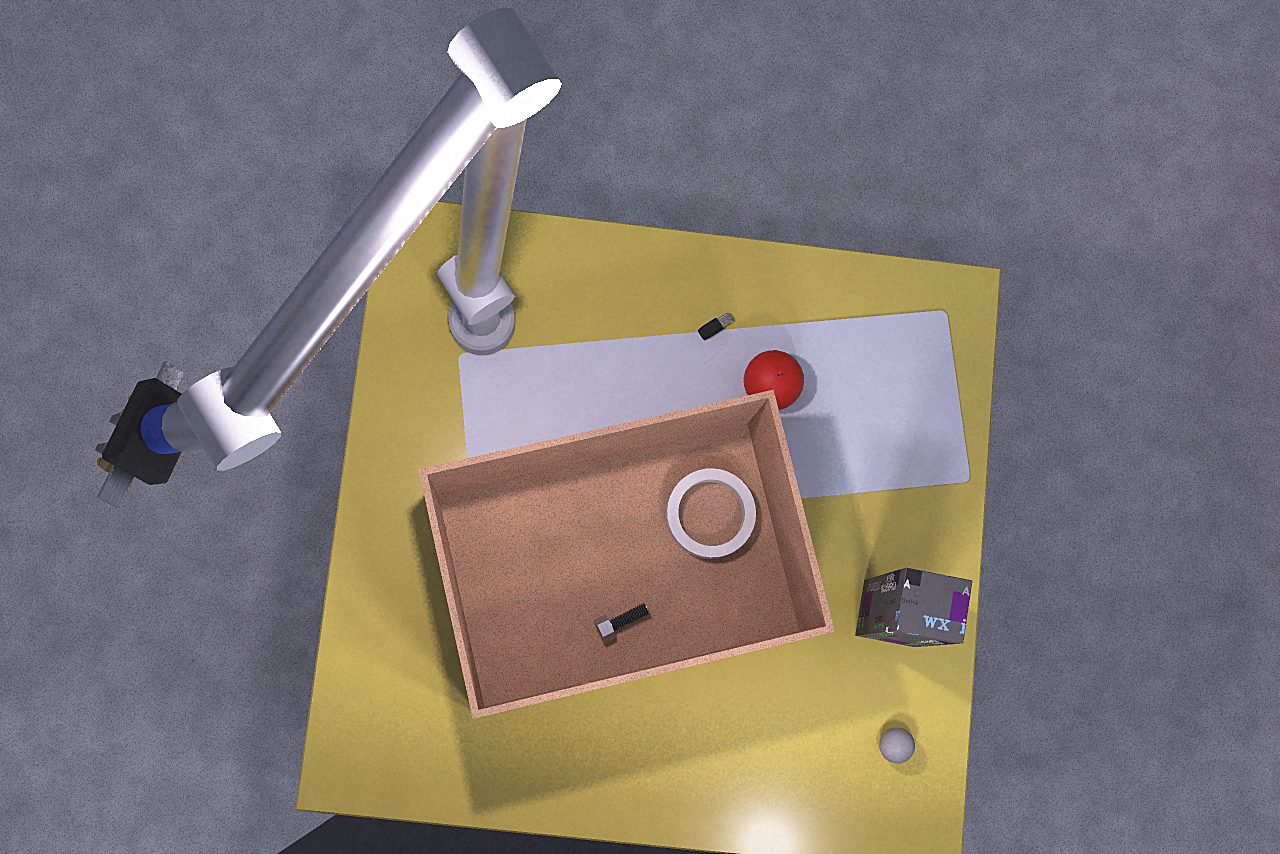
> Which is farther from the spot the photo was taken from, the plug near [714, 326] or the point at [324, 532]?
point at [324, 532]
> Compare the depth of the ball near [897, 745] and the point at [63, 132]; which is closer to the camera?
ball near [897, 745]
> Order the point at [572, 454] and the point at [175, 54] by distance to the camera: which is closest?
point at [572, 454]
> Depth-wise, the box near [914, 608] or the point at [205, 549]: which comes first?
box near [914, 608]
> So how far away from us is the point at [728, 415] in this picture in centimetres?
166
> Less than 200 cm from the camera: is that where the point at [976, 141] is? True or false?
false
